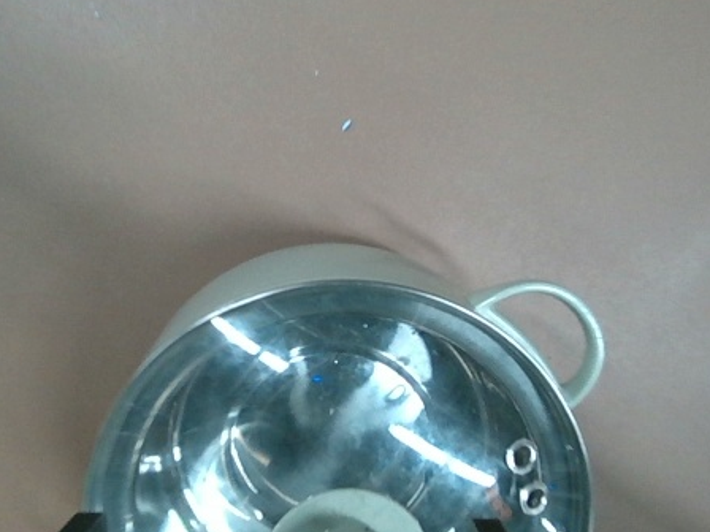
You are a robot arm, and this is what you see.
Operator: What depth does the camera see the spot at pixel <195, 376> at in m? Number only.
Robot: 0.272
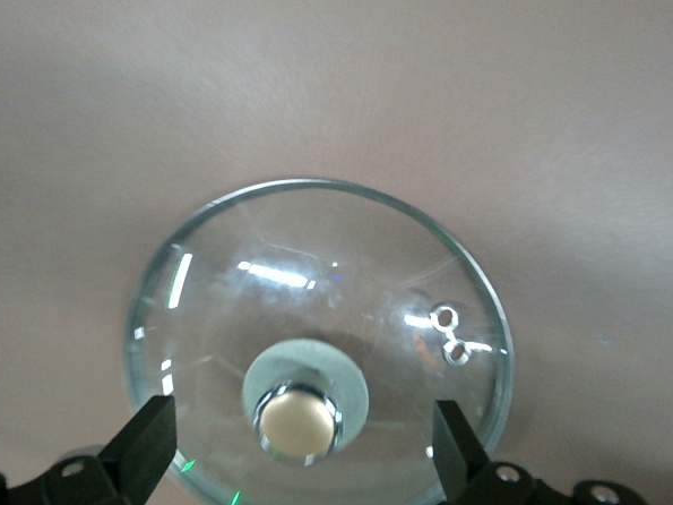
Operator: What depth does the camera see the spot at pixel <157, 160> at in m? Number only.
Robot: 0.256
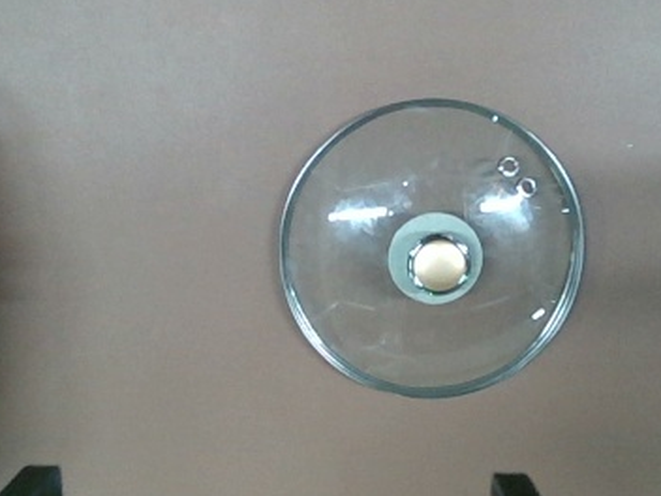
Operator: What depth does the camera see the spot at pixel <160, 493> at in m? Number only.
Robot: 0.627
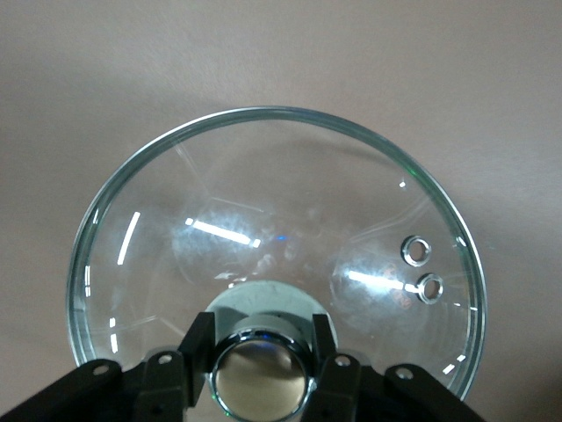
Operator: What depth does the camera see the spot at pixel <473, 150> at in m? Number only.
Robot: 0.270
